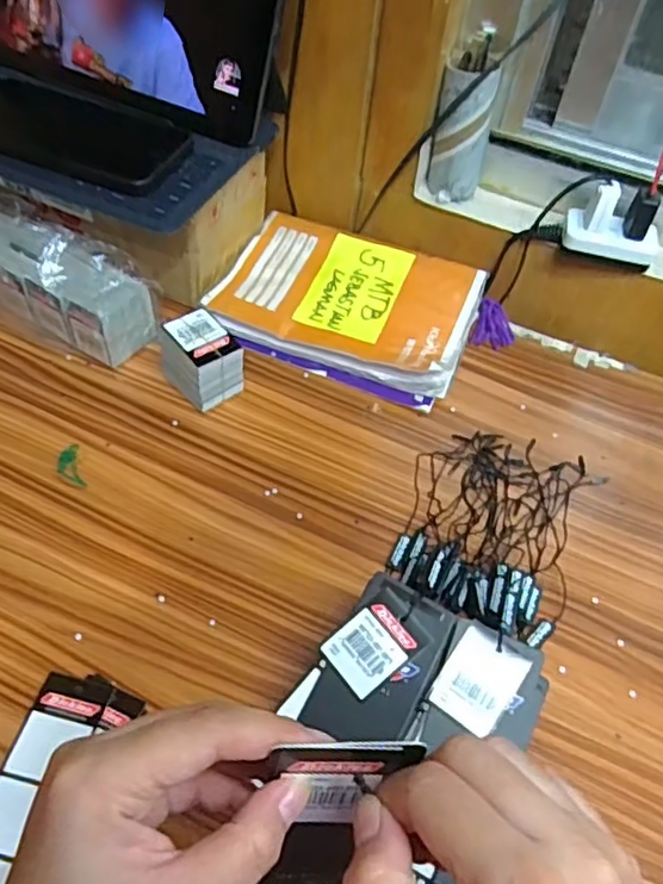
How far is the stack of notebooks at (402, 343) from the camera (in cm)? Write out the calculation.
Edge pixels: (234, 264), (466, 346)
Real size ≈ 20.4 cm
Apparent size = √((466 - 234)² + (346 - 264)²) = 246 px
Focal length ≈ 690 px
Depth = focal length × real size / apparent size = 690 × 20.4 / 246 = 57.2 cm
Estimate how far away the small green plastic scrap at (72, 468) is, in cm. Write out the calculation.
Edge pixels: (72, 444), (80, 487)
Real size ≈ 3.0 cm
Apparent size = √((80 - 72)² + (487 - 444)²) = 44 px
Depth = focal length × real size / apparent size = 690 × 3.0 / 44 = 47.0 cm
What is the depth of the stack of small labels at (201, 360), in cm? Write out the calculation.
Edge pixels: (165, 322), (235, 396)
Real size ≈ 7.5 cm
Apparent size = √((235 - 165)² + (396 - 322)²) = 102 px
Depth = focal length × real size / apparent size = 690 × 7.5 / 102 = 50.7 cm
